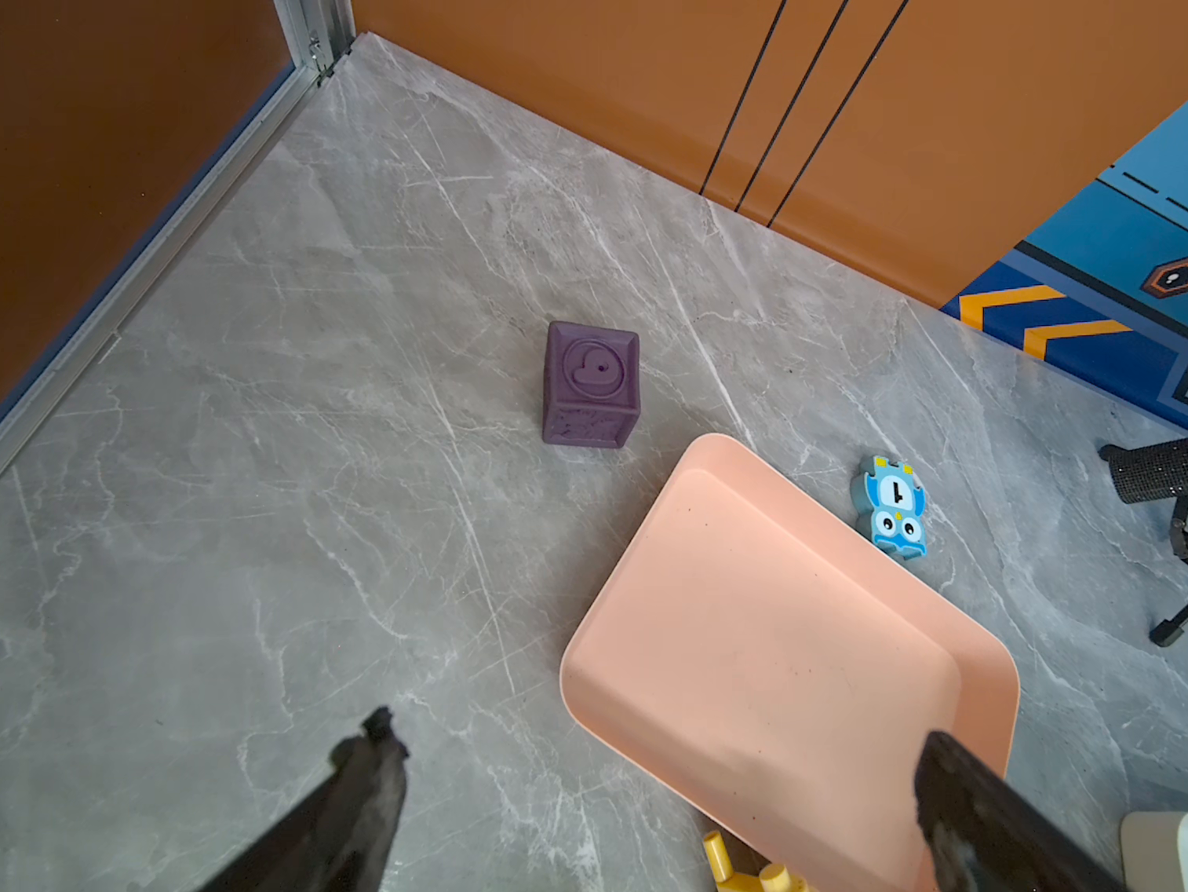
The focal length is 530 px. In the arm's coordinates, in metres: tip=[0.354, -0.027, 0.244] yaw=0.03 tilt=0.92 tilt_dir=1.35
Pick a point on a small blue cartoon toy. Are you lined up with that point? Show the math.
Small blue cartoon toy: pixel (892, 506)
Where the gripper would land, going straight down: (537, 726)
Gap right in the picture ≈ 0.244 m
Gap up in the picture ≈ 0.139 m
Picture right, in the arm's axes = (cos(yaw), sin(yaw)) = (cos(0.03), sin(0.03)) = (1.000, 0.030)
Picture up, in the arm's axes = (-sin(yaw), cos(yaw)) = (-0.030, 1.000)
Move = gap right × picture right + gap up × picture up = 0.244 × (1.000, 0.030) + 0.139 × (-0.030, 1.000) = (0.240, 0.146) m
New position = tip + move = (0.354, -0.027) + (0.240, 0.146) = (0.594, 0.119) m
Distance to move = √(0.240² + 0.146²) = 0.281 m
Lined up (within 0.02 m)? 0.281 ≥ 0.02, so no
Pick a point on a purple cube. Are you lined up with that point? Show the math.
Purple cube: pixel (589, 382)
Where the gripper would land, going straight down: (537, 726)
Gap right in the picture ≈ 0.007 m
Gap up in the picture ≈ 0.176 m
Picture right, in the arm's axes = (cos(yaw), sin(yaw)) = (cos(0.03), sin(0.03)) = (1.000, 0.030)
Picture up, in the arm's axes = (-sin(yaw), cos(yaw)) = (-0.030, 1.000)
Move = gap right × picture right + gap up × picture up = 0.007 × (1.000, 0.030) + 0.176 × (-0.030, 1.000) = (0.002, 0.176) m
New position = tip + move = (0.354, -0.027) + (0.002, 0.176) = (0.356, 0.149) m
Distance to move = √(0.002² + 0.176²) = 0.176 m
Lined up (within 0.02 m)? 0.176 ≥ 0.02, so no
